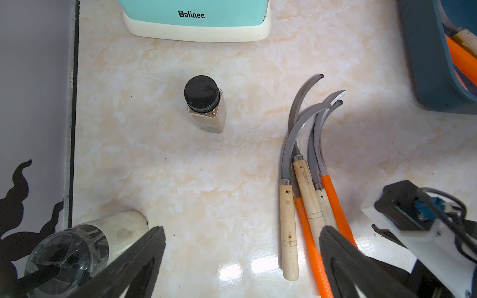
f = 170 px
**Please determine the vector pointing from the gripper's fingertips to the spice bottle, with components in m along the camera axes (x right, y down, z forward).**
(-0.046, -0.106, 0.107)

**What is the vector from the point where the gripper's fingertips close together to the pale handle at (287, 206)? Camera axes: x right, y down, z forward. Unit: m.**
(0.073, 0.042, 0.164)

